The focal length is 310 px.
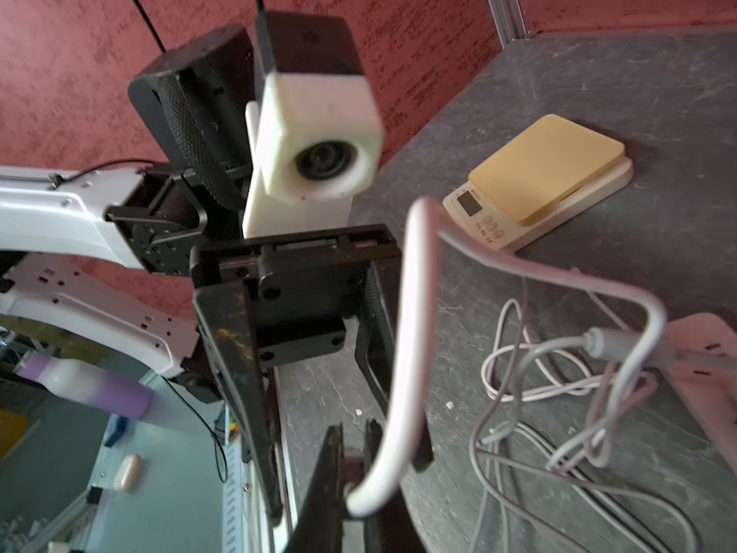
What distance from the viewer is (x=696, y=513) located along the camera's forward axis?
0.710 ft

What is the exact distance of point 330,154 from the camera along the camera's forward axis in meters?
0.099

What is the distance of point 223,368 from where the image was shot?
112 millimetres

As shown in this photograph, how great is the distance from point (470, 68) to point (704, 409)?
684mm

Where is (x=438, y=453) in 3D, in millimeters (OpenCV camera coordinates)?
(67, 163, 315)

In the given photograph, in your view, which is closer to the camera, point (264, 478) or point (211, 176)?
point (264, 478)

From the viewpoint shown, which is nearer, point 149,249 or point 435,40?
point 149,249

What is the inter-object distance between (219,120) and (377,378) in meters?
0.153

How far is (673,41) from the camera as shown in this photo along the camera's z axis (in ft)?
1.370

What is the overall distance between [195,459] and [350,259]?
0.547 meters

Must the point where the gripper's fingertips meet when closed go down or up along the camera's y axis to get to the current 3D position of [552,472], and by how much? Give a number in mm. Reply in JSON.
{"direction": "down", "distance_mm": 95}

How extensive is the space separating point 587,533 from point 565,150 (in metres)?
0.346

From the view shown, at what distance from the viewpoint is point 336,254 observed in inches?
5.89

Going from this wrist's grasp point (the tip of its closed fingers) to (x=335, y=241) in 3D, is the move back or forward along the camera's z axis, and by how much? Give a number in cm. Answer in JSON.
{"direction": "forward", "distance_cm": 6.2}

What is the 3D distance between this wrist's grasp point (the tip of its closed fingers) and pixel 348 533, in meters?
0.301

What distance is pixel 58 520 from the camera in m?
0.640

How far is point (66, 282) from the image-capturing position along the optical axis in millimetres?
307

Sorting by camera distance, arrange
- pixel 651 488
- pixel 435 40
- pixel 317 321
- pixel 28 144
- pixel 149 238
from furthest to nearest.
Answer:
pixel 435 40 → pixel 28 144 → pixel 651 488 → pixel 149 238 → pixel 317 321

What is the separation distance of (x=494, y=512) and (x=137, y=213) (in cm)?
35.0

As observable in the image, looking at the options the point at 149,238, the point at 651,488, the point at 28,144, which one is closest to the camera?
the point at 149,238

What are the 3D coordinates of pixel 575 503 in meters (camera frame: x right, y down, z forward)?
(0.153, 0.158, 0.247)

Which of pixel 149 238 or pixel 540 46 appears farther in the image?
pixel 540 46

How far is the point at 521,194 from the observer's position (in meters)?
0.382

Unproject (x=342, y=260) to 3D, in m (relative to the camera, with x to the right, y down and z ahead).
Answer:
(-0.013, -0.007, 0.147)

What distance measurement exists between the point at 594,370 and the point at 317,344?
250 millimetres

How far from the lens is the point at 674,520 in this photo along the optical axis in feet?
0.718

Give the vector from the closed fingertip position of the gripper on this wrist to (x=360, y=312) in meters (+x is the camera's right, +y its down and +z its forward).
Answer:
(0.002, -0.030, 0.077)
